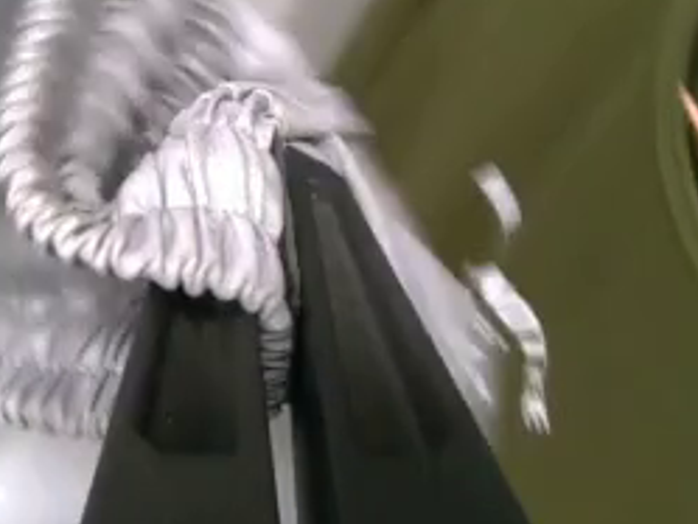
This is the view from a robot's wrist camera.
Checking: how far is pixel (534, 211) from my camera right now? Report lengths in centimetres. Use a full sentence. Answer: The distance from the camera to pixel (534, 211) is 44.5cm.
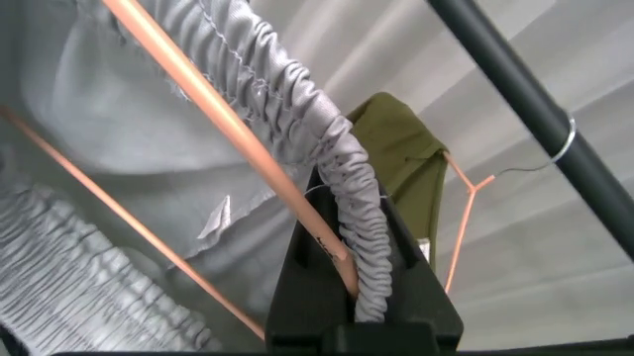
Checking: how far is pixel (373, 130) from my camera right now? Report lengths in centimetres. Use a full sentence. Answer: The distance from the camera to pixel (373, 130) is 42.6cm.
